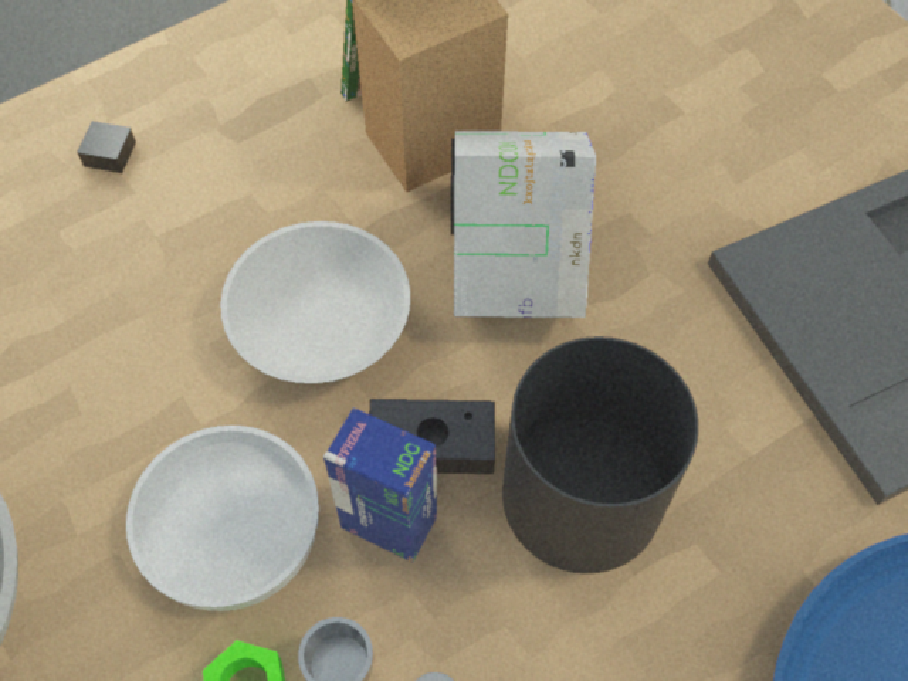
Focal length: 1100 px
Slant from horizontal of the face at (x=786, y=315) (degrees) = 0
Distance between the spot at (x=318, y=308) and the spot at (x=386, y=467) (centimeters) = 15.4
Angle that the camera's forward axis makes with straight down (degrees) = 29
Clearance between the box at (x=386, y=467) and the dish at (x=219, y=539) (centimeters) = 1.0
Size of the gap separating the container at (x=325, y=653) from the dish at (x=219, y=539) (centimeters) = 2.8
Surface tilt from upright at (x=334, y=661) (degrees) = 90
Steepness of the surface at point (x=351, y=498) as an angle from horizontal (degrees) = 90
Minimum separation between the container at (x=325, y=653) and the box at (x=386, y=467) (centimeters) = 4.1
